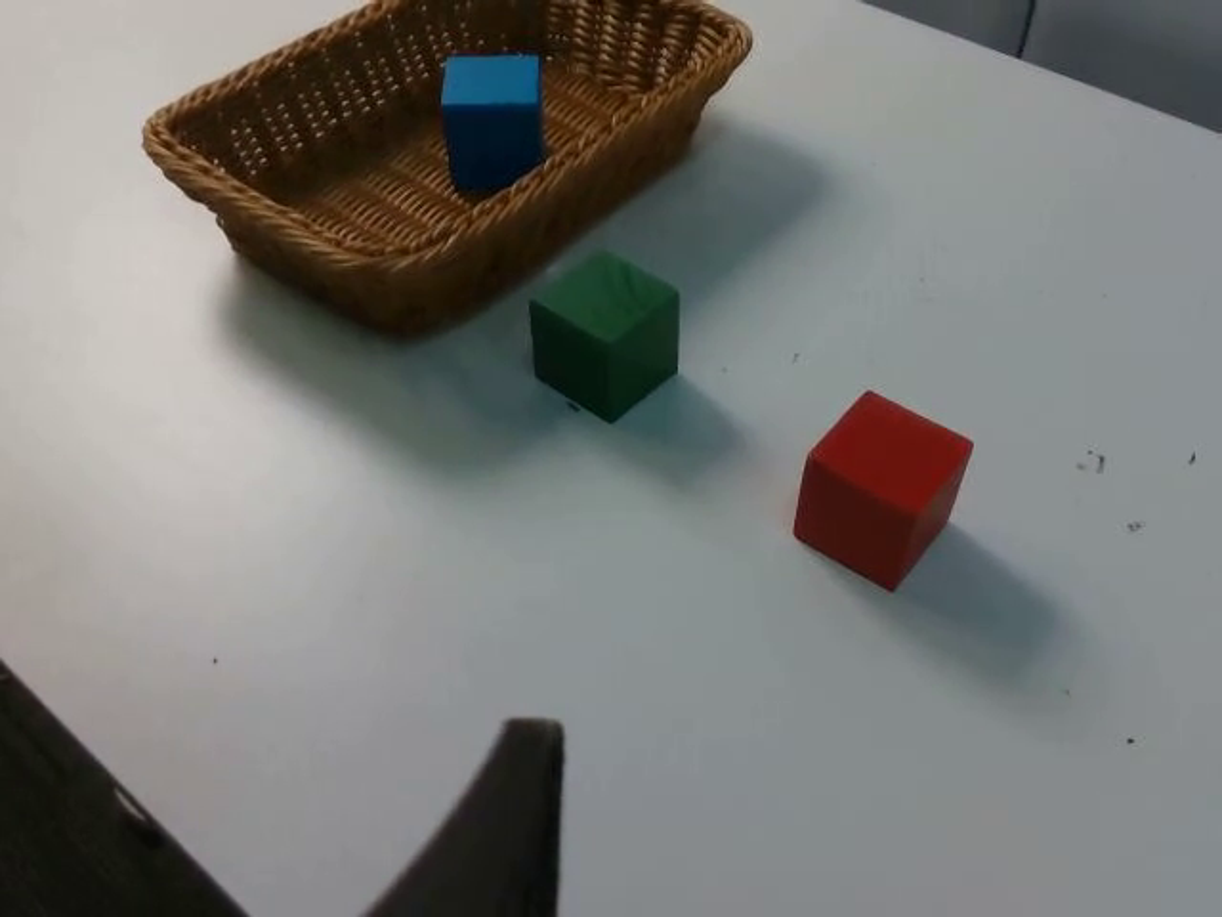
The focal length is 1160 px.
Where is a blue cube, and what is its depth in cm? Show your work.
Pixel: (491, 121)
Opposite edges: (443, 125), (541, 125)
Size in the image = 541 - 443 = 98 px
True size ≈ 5.1 cm
Distance from the camera = focal length * true size / size in the image = 1160 * 5.1 / 98 = 60.4 cm
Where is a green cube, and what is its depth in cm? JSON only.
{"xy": [606, 333], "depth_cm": 50.6}
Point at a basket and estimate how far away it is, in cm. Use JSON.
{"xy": [361, 268], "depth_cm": 50.7}
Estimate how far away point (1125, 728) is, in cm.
43.8
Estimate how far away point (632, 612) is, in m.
0.471
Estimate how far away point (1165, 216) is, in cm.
64.6
